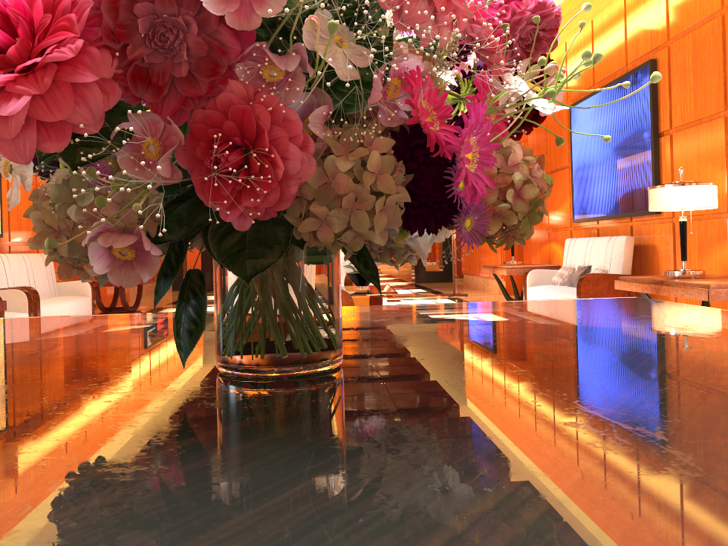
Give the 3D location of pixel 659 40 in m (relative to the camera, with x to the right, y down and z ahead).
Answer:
(2.74, -2.16, 6.06)

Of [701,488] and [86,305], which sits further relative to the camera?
[86,305]

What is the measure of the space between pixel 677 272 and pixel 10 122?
16.1 ft

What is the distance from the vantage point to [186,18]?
0.47m

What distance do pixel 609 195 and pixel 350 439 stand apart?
7.23m

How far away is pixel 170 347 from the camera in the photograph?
93cm

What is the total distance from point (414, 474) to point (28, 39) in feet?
1.30

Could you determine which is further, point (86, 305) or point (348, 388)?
point (86, 305)

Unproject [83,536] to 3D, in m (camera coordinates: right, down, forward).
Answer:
(-0.13, 0.12, 0.31)

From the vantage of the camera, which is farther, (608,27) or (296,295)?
(608,27)

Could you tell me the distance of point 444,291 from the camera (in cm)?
1302

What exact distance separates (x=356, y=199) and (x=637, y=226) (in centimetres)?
669

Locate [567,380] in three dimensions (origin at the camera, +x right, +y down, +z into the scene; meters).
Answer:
(0.19, 0.10, 0.63)

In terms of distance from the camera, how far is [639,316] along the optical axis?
115 cm

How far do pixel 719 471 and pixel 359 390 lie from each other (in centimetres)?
31

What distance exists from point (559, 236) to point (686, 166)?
310 cm

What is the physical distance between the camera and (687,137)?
568cm

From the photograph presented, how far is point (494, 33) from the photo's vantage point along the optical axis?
1.95ft

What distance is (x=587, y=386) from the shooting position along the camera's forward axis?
60cm

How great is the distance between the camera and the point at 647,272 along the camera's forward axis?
21.3 ft

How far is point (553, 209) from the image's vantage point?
893 centimetres

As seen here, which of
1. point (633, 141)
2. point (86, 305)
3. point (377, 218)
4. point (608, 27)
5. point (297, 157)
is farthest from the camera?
point (86, 305)

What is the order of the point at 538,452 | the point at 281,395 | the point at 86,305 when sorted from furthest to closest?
the point at 86,305, the point at 281,395, the point at 538,452
